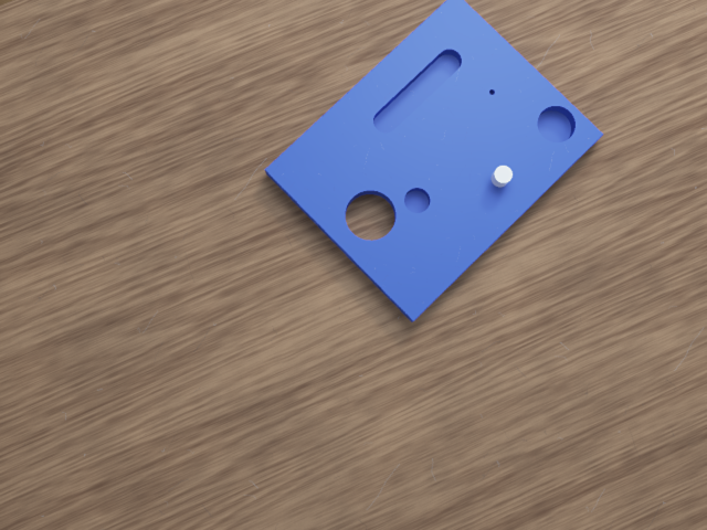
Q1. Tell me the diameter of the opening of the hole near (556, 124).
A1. ~2.9 centimetres.

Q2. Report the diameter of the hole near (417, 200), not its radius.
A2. ~1.9 centimetres.

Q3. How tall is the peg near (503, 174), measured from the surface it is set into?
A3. ~1.3 centimetres.

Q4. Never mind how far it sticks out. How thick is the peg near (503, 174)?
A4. ~1.3 centimetres.

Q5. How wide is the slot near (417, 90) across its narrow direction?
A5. ~1.9 centimetres.

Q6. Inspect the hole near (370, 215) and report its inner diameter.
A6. ~3.8 centimetres.

